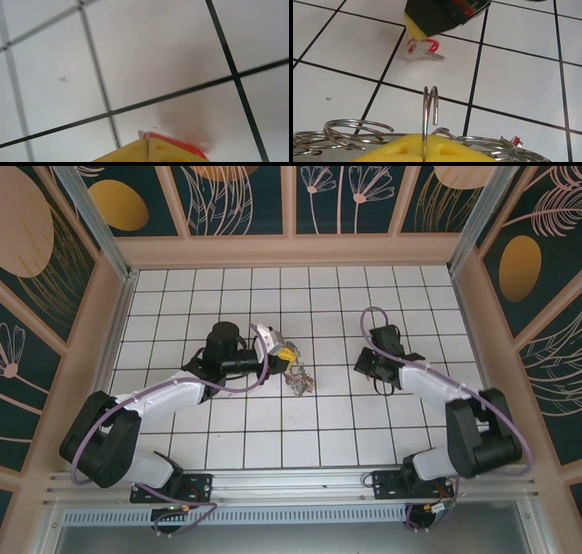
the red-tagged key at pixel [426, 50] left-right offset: 0.5 cm to the right
